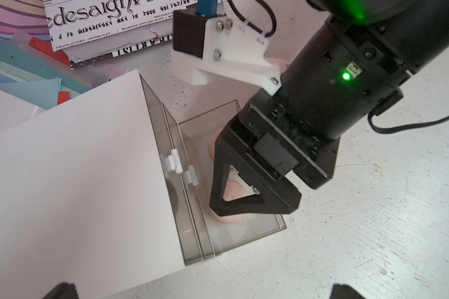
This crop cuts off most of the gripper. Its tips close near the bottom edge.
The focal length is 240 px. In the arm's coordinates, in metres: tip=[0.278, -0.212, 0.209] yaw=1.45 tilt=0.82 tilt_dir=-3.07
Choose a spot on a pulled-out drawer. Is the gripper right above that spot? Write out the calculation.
Pulled-out drawer: pixel (276, 226)
Where the gripper would land: (250, 267)
Error right in the image ≈ 0.034 m
Error up in the image ≈ 0.042 m
Image right, in the arm's axes = (cos(yaw), sin(yaw)) = (cos(1.45), sin(1.45)) = (0.121, 0.993)
Image up, in the arm's axes = (-sin(yaw), cos(yaw)) = (-0.993, 0.121)
Move = error right × image right + error up × image up = 0.034 × (0.121, 0.993) + 0.042 × (-0.993, 0.121) = (-0.038, 0.039) m
Goal = tip + move = (0.278, -0.212) + (-0.038, 0.039) = (0.240, -0.173) m
Length of the move = √((-0.038)² + 0.039²) = 0.054 m
Lined up (within 0.02 m)? 0.054 ≥ 0.02, so no
